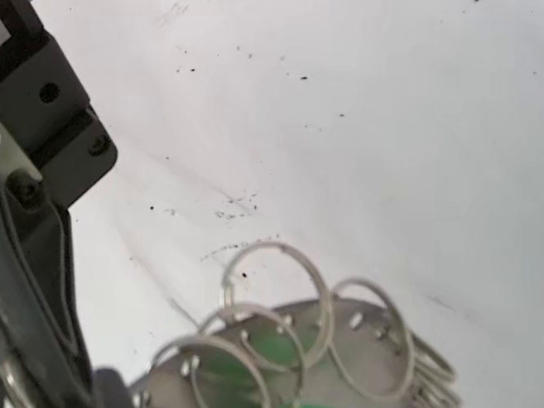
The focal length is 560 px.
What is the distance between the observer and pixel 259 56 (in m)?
0.416

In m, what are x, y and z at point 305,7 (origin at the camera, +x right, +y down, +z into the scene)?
(0.024, -0.130, 0.418)

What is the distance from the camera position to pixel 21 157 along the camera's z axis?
0.483 feet

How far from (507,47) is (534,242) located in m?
0.102

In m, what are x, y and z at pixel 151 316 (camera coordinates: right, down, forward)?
(-0.074, 0.066, 0.360)

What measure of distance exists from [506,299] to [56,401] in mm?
245

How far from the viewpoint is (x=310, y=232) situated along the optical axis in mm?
349

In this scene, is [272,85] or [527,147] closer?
[527,147]

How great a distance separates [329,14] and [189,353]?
33.0 centimetres

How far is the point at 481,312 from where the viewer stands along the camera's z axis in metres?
0.309

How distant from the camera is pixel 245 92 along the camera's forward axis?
40.7 centimetres

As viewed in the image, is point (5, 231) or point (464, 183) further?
point (464, 183)

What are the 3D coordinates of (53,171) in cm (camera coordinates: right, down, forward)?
(-6.5, -0.7, 16.4)

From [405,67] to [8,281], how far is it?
0.309 m

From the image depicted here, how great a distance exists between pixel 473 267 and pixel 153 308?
0.542 ft

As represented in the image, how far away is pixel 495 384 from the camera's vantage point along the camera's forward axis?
298mm

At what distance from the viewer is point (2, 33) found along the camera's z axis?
14.3cm

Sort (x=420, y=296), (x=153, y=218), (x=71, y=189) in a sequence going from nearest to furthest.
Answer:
(x=71, y=189) → (x=420, y=296) → (x=153, y=218)

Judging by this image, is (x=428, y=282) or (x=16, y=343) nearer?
(x=16, y=343)

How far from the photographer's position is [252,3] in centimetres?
44.0

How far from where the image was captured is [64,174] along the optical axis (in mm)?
167

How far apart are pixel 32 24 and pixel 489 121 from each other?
0.258 metres

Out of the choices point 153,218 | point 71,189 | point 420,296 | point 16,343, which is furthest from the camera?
point 153,218
